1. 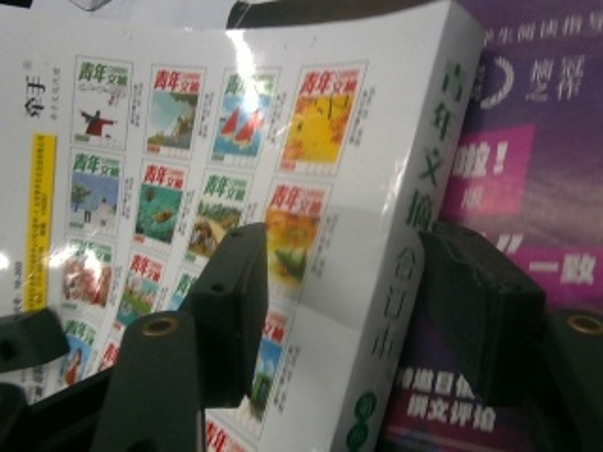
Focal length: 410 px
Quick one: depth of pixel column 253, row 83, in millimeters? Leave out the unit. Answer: 149
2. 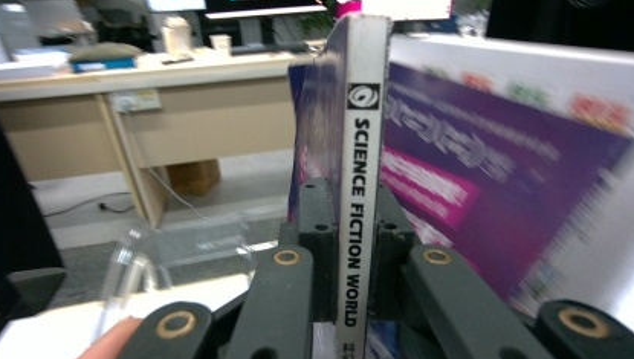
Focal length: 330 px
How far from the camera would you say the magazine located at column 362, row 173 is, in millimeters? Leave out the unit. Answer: 74
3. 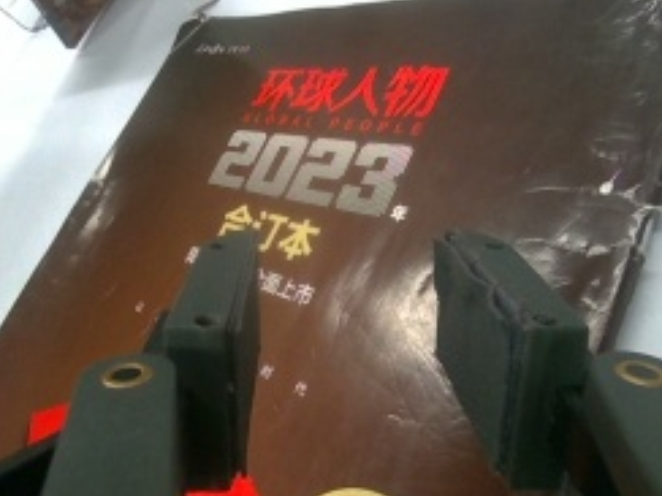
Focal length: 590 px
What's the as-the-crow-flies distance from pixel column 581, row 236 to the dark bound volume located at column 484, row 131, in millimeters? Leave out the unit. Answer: 41
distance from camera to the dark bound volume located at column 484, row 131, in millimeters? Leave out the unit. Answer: 153
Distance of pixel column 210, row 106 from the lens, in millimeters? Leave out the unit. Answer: 227
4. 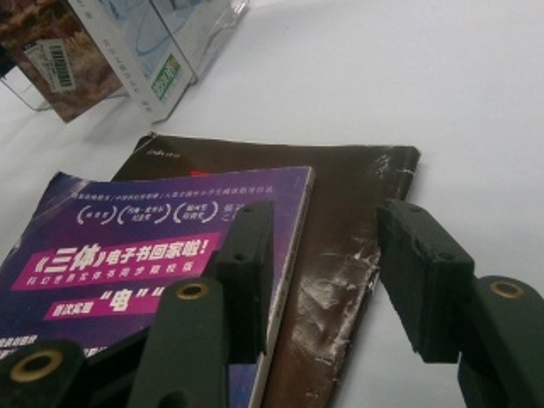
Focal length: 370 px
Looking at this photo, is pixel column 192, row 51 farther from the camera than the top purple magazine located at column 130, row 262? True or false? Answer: true
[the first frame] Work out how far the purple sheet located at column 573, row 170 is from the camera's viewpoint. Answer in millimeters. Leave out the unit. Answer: 94
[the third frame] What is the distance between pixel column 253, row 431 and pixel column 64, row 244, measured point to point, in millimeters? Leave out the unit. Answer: 136
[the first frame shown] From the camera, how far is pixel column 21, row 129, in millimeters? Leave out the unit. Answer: 195
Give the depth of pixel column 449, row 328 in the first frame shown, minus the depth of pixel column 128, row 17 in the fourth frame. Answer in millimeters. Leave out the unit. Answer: -180
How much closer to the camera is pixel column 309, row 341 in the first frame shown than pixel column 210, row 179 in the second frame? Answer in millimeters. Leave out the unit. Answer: 1809
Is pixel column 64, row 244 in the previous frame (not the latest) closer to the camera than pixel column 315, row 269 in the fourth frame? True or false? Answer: false
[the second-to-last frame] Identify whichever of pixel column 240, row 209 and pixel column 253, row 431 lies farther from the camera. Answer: pixel column 240, row 209
